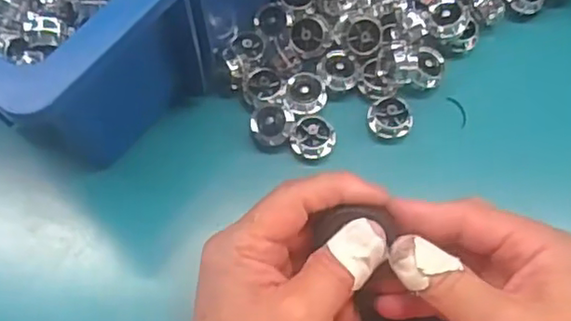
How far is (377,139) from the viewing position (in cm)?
37.0

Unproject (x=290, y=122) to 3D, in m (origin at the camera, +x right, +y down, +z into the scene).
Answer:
(0.003, -0.021, 0.363)

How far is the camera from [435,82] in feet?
1.26

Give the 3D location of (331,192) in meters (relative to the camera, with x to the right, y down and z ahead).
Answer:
(0.020, 0.014, 0.278)

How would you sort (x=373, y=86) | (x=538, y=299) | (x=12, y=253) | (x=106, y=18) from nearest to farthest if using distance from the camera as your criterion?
(x=538, y=299) → (x=106, y=18) → (x=12, y=253) → (x=373, y=86)

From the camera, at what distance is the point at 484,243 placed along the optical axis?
278 millimetres

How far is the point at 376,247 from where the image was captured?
0.896 ft

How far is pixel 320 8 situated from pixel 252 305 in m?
0.22

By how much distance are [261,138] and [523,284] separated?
165mm

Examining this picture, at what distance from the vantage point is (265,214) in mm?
275

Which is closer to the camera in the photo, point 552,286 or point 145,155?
point 552,286

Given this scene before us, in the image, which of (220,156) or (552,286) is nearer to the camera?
(552,286)

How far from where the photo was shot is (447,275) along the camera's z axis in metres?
0.26

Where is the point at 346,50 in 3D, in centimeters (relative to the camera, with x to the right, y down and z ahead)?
(3.6, -6.5, 38.3)

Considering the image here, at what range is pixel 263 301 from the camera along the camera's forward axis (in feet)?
0.85

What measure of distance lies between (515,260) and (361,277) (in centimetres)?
6.6

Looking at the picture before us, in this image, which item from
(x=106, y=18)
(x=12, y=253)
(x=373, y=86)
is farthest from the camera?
(x=373, y=86)

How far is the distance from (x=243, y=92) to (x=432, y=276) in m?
0.17

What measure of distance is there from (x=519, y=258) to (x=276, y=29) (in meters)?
0.20

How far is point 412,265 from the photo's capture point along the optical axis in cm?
27.0

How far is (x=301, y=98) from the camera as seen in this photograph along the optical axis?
37.2cm

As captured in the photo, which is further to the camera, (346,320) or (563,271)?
(346,320)

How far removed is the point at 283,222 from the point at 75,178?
14.8 cm
